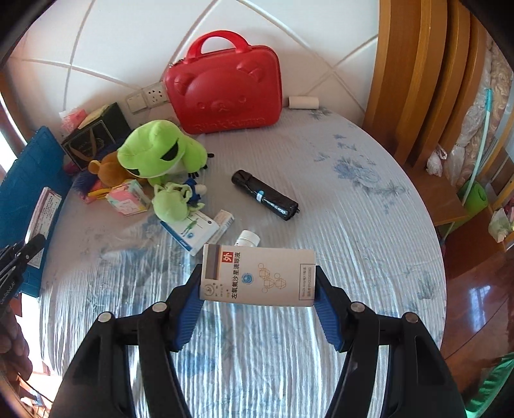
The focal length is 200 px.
Query: The white eye-drop box at <257, 276> wider than 67 millimetres?
Result: no
Query: Using the white eye-drop box at <257, 276> as the baseline, is the pill bottle closer to the camera or farther from it?
Result: farther
